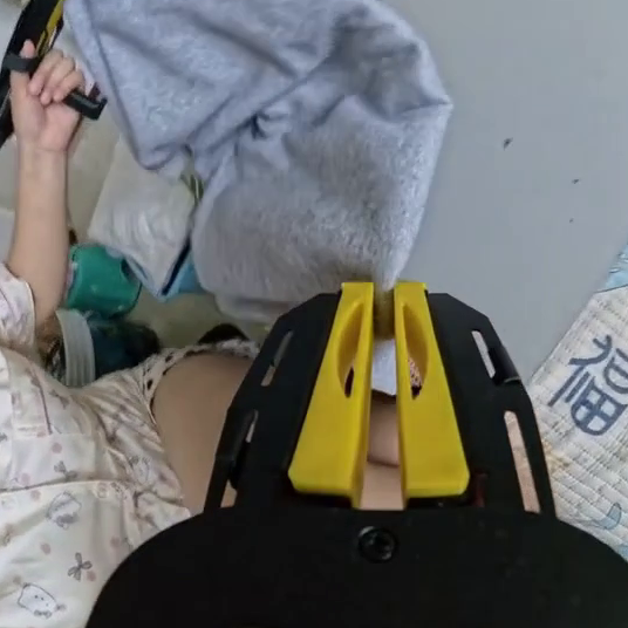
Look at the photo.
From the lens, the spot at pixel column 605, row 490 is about 0.295 meters away.
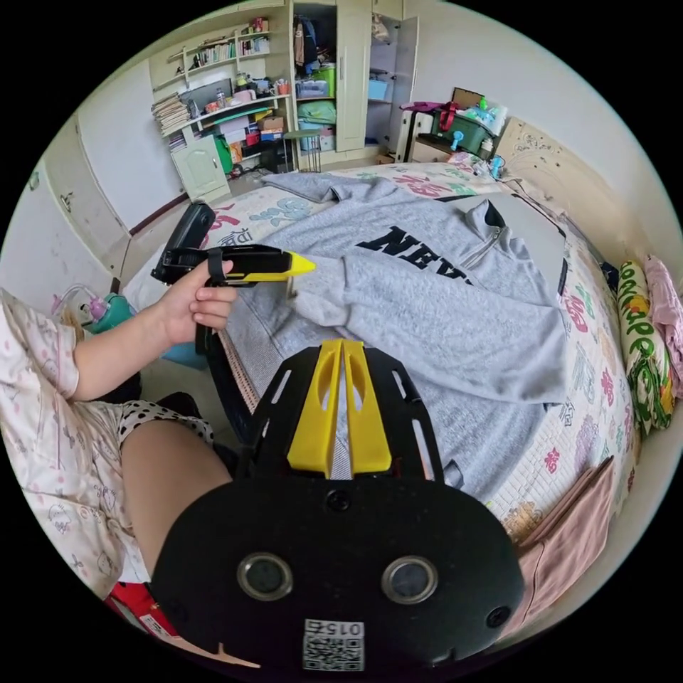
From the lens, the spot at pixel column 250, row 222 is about 0.606 meters away.
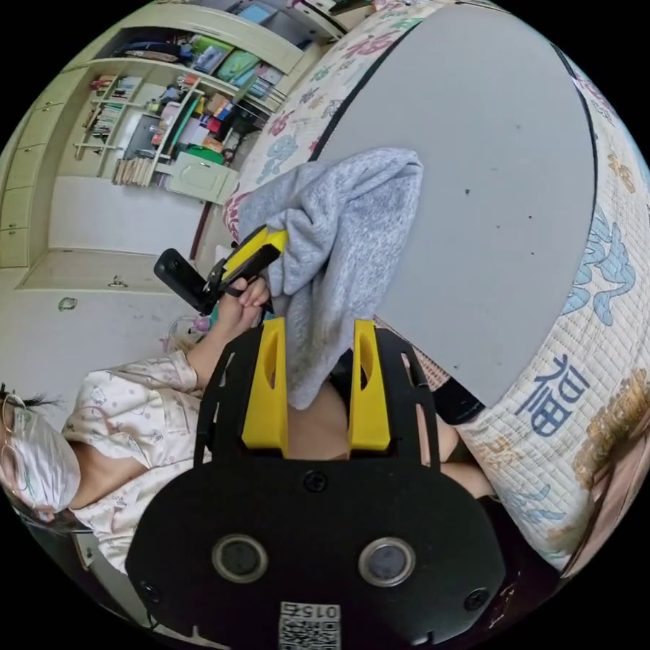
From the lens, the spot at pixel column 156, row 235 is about 2.732 meters away.
